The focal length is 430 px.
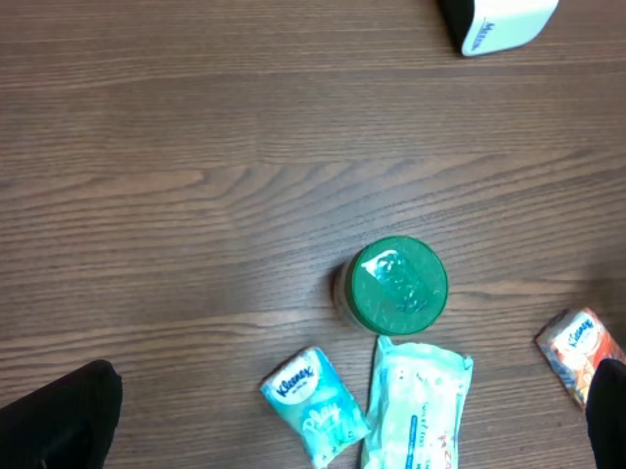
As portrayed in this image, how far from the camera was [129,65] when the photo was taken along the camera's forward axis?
14.81 inches

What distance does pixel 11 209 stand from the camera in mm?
344

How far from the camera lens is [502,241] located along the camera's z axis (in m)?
0.371

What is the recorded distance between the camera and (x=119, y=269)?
0.341m

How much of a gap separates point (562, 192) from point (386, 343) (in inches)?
8.89

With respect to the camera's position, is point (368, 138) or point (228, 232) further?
point (368, 138)

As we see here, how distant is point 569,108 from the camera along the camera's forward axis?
405 mm

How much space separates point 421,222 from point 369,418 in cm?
16.8

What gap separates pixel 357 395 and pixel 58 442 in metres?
0.287

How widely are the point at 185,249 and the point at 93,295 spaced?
0.250 ft

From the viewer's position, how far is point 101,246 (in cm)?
34.4

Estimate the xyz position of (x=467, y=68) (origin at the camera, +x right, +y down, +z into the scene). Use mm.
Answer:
(151, -163, 404)

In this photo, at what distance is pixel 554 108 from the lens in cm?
40.4

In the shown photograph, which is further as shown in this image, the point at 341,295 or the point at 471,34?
the point at 471,34

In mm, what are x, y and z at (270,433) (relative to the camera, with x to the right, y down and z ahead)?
(-32, 152, 326)

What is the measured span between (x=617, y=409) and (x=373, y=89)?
0.356m

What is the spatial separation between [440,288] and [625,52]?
37.2 centimetres

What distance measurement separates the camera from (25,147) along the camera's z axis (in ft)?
1.164

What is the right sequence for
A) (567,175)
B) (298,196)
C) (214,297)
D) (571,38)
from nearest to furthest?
1. (214,297)
2. (298,196)
3. (567,175)
4. (571,38)

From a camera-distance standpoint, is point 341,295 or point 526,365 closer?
point 341,295

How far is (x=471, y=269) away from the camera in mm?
364

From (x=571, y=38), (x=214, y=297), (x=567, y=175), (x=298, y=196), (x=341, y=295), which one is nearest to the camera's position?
(x=341, y=295)

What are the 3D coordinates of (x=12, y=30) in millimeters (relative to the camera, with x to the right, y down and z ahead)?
(-254, -173, 374)
